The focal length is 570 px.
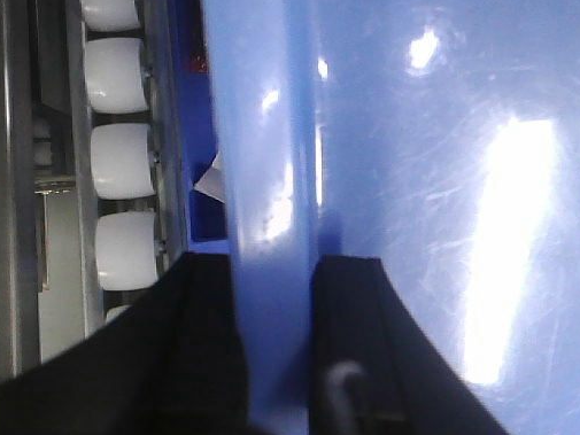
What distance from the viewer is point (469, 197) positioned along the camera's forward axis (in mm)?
143

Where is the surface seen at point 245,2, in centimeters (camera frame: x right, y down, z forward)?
(-0.7, -3.2, 8.2)

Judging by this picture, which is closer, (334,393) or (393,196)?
(334,393)

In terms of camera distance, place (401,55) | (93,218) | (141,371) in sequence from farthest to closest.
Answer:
(93,218) → (401,55) → (141,371)

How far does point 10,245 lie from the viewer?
0.247 metres

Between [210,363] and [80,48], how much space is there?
8.40 inches

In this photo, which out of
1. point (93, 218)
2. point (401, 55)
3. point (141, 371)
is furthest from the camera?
point (93, 218)

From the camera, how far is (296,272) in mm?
93

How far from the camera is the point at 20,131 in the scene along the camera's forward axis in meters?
0.246

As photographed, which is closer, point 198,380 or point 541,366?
point 198,380

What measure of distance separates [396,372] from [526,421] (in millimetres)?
99

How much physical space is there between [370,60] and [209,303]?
0.072m

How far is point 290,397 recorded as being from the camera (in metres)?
0.100

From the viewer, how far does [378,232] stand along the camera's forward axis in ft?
0.456

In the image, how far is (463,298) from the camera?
149mm

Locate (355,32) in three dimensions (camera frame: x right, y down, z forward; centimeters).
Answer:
(1.6, -4.4, 13.2)

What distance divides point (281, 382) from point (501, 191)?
0.079 m

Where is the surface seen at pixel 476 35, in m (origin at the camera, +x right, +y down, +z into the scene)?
(0.044, -0.044, 0.135)

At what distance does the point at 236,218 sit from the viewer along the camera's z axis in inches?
3.52

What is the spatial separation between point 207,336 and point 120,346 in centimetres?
1.3

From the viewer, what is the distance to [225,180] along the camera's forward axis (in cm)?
8.9

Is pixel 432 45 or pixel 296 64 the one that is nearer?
pixel 296 64
